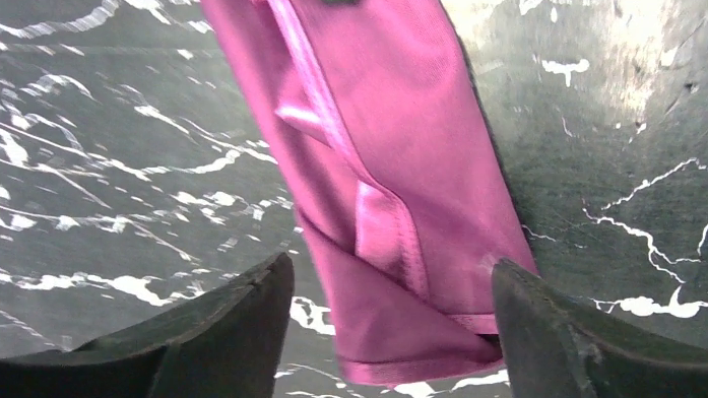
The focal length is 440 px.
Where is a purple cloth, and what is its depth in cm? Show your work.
Position in the image: (352, 74)
Edges: (319, 0), (465, 373)
Size in the image = √((465 − 319)² + (373 − 0)²) = 401 px
Real size ≈ 15.3 cm
Distance = focal length × real size ÷ size in the image = 440 × 15.3 ÷ 401 = 16.8 cm
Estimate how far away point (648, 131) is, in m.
0.16
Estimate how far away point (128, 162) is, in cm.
22.3
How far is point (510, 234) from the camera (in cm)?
17.3
